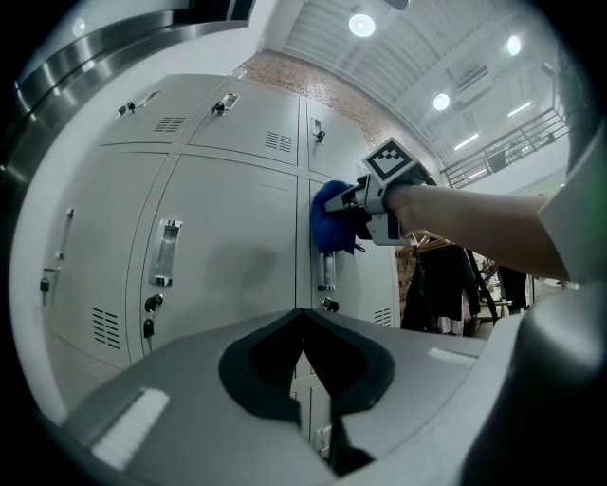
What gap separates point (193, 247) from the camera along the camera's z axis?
7.77 inches

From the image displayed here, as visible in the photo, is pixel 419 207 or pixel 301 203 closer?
pixel 419 207

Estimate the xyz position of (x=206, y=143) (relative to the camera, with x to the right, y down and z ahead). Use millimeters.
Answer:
(-216, -216, 243)

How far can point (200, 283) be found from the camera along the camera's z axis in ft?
0.621

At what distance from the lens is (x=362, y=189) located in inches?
8.51

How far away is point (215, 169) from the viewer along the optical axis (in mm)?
241

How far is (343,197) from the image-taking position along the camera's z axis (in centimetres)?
24.5

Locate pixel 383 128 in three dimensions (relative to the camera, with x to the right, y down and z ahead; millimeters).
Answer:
(1590, -2266, 2208)

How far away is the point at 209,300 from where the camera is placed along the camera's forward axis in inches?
7.41

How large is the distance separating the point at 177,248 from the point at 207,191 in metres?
0.113

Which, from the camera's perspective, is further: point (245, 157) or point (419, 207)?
point (245, 157)

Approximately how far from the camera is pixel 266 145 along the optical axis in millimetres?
305

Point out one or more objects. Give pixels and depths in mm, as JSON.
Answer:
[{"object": "cloth", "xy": [328, 217], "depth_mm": 280}]

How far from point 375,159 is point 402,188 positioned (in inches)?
2.35

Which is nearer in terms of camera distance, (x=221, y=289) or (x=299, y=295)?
(x=221, y=289)

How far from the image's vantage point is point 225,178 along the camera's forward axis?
0.805 ft

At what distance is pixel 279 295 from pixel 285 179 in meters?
0.239

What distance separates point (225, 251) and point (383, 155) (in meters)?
0.288
